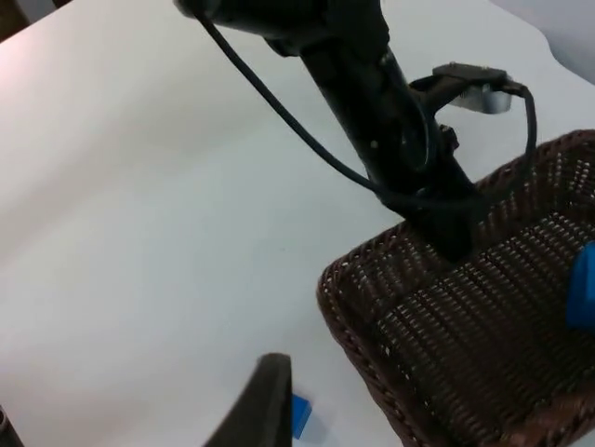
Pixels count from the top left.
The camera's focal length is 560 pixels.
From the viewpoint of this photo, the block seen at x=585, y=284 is 46 cm away.
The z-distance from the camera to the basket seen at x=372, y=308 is 50 cm.
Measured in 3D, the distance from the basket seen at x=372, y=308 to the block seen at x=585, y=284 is 17 cm.
